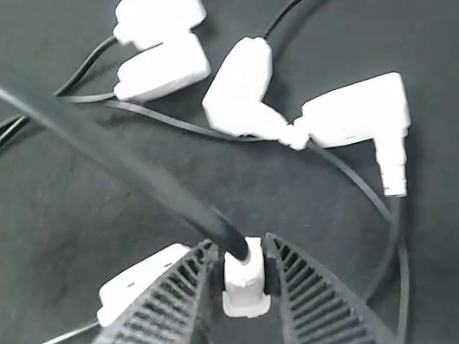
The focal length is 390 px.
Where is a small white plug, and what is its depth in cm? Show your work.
Position in the image: (245, 300)
Endpoints: (224, 277), (264, 277)
Span in pixels = 264 - 224 = 40 px
True span: about 1.2 cm
Distance from the camera = focal length * true span / span in pixels = 390 * 1.2 / 40 = 11.7 cm
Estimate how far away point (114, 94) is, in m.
0.253
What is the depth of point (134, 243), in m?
0.225
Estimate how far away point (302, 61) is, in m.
0.244
